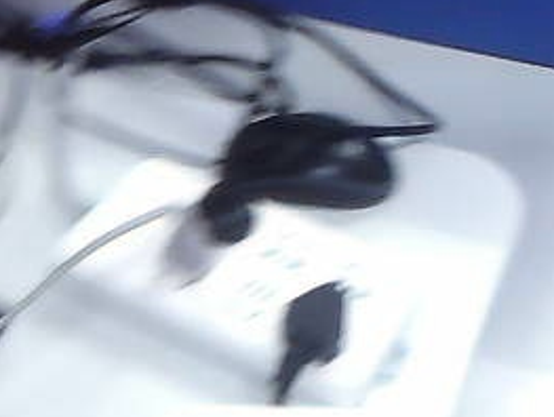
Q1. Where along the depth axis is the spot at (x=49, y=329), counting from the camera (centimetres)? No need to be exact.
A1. Maybe 53cm.

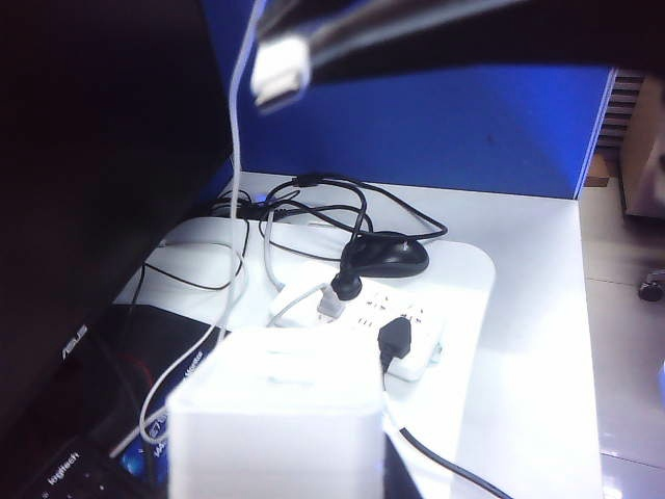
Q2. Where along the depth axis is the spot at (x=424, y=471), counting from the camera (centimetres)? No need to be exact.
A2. Maybe 43cm.

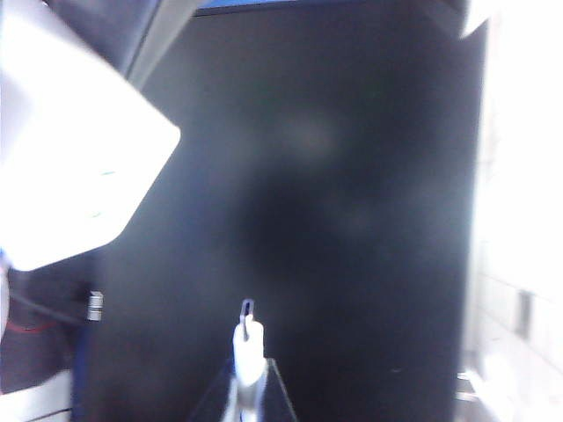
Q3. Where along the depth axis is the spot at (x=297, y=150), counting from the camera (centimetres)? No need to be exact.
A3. Maybe 36cm.

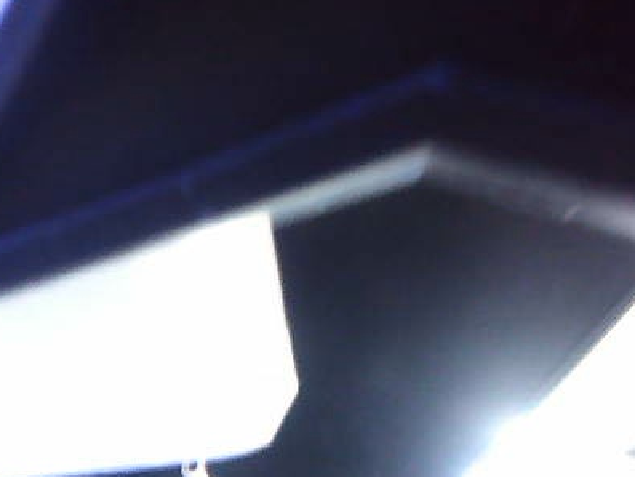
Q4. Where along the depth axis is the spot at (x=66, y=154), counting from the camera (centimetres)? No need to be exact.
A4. Maybe 7cm.

